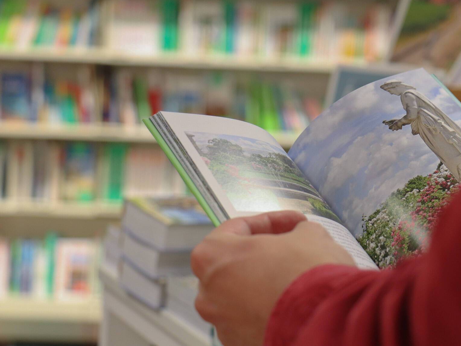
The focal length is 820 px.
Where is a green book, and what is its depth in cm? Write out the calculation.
Position in the image: (50, 262)
Endpoints: (49, 296), (50, 232)
Apparent span = sqrt((50 - 49)**2 + (296 - 232)**2) = 64 px
Actual span ~ 19.0 cm
Distance = focal length * actual span / apparent span = 820 * 19.0 / 64 = 243.4 cm
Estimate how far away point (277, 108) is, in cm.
240.9
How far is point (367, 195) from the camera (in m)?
0.760
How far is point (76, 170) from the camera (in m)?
2.394
